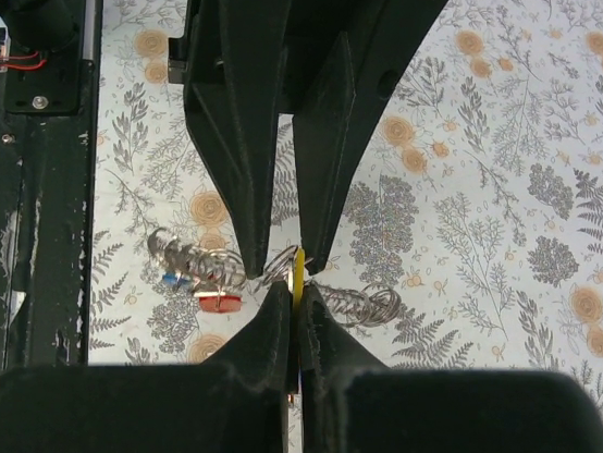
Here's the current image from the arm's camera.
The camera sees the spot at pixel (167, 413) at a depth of 3 cm.
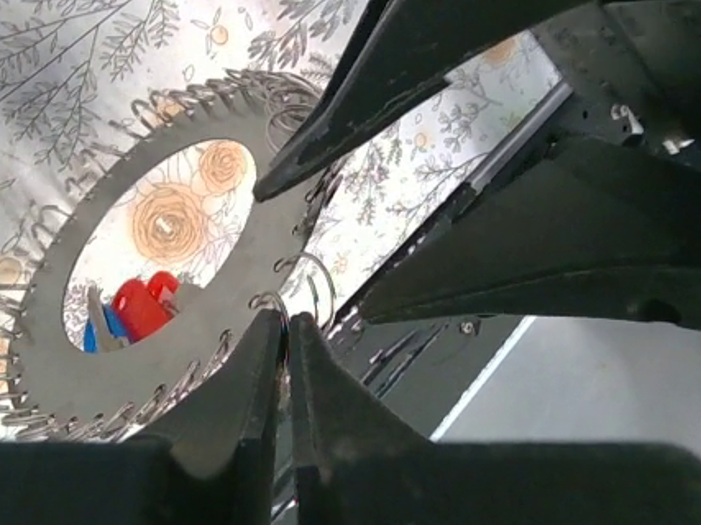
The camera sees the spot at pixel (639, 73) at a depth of 13 cm.
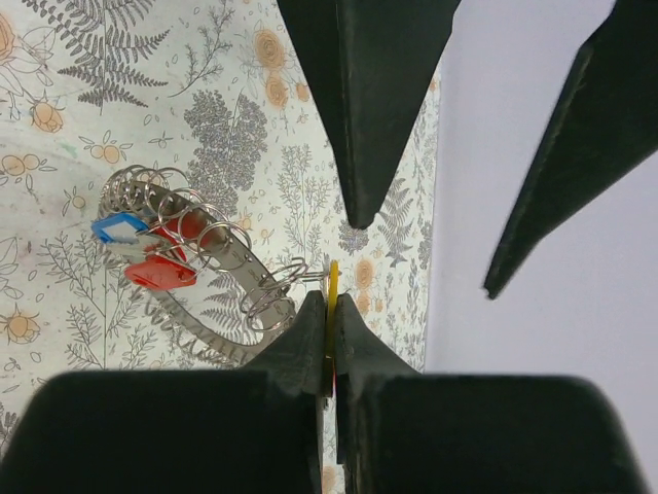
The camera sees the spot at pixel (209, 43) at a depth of 35 cm.
